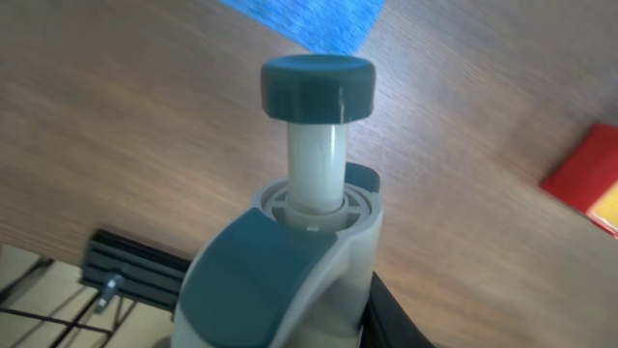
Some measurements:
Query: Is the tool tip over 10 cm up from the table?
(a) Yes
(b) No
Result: a
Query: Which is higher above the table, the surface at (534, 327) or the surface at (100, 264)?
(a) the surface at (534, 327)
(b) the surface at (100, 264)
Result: b
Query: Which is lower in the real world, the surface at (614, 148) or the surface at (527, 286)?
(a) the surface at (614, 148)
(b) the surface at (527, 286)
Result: b
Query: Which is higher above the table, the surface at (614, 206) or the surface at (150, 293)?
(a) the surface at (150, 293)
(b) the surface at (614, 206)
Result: b
